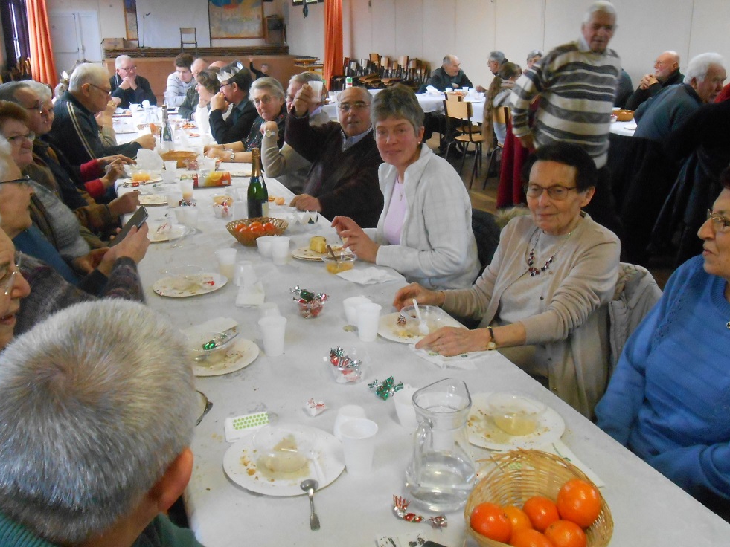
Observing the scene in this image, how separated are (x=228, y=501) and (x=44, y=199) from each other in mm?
2101

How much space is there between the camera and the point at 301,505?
1.07m

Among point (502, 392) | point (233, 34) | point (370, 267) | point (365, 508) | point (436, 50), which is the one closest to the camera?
point (365, 508)

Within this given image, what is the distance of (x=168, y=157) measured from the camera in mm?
4553

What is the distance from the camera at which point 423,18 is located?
11.0 metres

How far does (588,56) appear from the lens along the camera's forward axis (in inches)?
140

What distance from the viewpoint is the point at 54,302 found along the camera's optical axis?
5.32ft

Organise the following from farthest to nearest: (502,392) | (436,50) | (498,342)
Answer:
(436,50) → (498,342) → (502,392)

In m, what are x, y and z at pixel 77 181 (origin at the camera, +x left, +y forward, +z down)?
(2.04, 4.24, -0.65)

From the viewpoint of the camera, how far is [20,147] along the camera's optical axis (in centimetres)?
273

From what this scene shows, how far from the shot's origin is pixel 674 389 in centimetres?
159

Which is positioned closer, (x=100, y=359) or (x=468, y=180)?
(x=100, y=359)

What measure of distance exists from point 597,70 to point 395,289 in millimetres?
2282

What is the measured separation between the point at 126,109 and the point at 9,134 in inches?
225

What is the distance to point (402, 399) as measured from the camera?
1.31m

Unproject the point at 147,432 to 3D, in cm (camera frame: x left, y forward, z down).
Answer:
(25, 68, 18)

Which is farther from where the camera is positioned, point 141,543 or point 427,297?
point 427,297

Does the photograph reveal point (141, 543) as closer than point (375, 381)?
Yes

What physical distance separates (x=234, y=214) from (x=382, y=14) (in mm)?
10768

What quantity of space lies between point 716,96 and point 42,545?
519cm

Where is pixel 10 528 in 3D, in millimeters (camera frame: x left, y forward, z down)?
(383, 642, 276)

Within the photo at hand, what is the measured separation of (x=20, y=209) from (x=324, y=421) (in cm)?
137

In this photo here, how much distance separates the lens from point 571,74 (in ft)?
11.8
